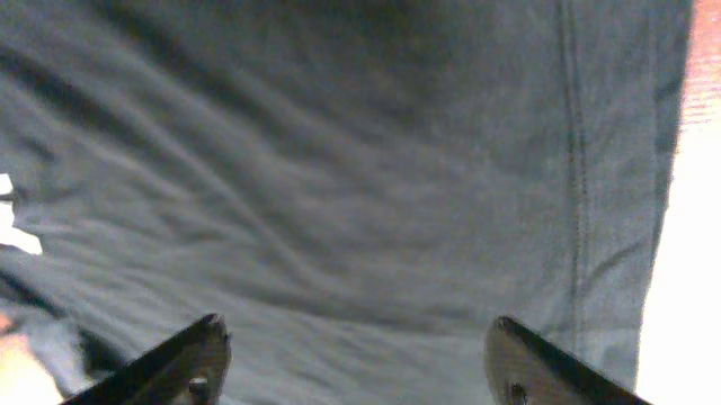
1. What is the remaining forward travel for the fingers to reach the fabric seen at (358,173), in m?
0.097 m
